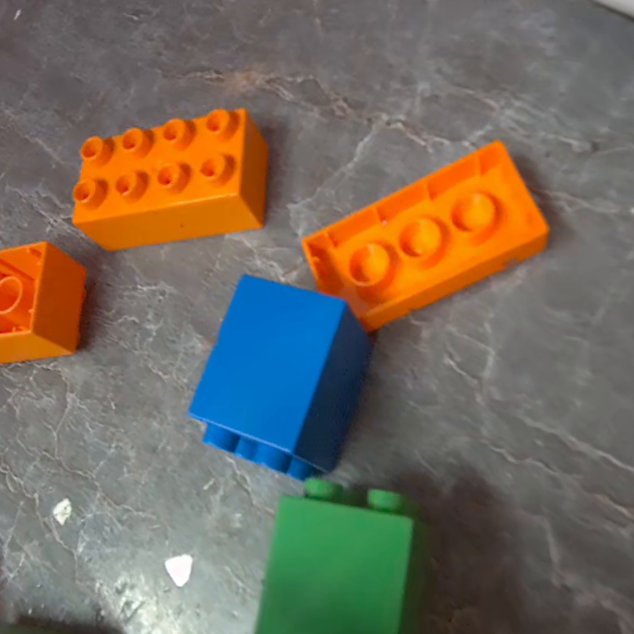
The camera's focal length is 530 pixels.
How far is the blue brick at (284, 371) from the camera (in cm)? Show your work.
Real size ≈ 4.3 cm
Edges: (254, 461), (312, 291)
Size in pixels = √((312 − 254)² + (461 − 291)²) = 180 px
Depth = focal length × real size / size in pixels = 530 × 4.3 / 180 = 12.7 cm
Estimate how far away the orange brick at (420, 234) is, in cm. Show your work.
Real size ≈ 3.4 cm
Edges: (399, 191), (450, 293)
Size in pixels = √((450 − 399)² + (293 − 191)²) = 114 px
Depth = focal length × real size / size in pixels = 530 × 3.4 / 114 = 15.8 cm
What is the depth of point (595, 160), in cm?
15.8
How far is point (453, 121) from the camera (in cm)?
17.5
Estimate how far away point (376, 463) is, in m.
0.15
